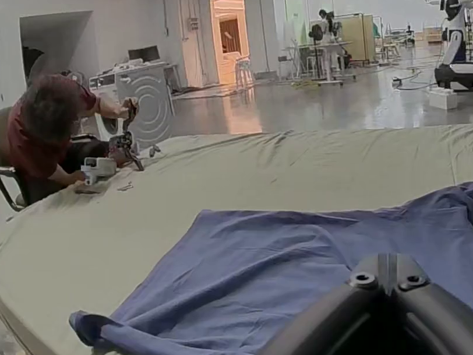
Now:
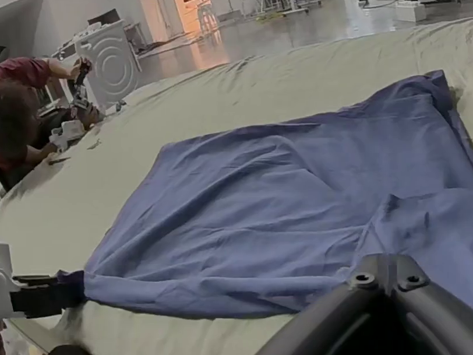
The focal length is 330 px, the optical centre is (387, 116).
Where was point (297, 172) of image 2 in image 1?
[336, 267]
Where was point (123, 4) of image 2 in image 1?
[165, 43]
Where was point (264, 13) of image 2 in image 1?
[299, 79]
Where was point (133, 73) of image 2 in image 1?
[166, 114]
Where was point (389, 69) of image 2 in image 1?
[425, 170]
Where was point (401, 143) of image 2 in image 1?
[436, 252]
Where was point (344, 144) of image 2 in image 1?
[382, 245]
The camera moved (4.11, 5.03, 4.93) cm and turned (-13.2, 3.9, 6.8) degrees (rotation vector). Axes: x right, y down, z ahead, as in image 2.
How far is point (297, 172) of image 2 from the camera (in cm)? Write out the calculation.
Same point in image 1: (336, 267)
Lens distortion: too large to triangulate
Depth by eye ≈ 49.0 cm
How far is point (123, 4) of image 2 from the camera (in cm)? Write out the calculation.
Same point in image 1: (165, 43)
Lens distortion: too large to triangulate
Depth by eye ≈ 576.3 cm
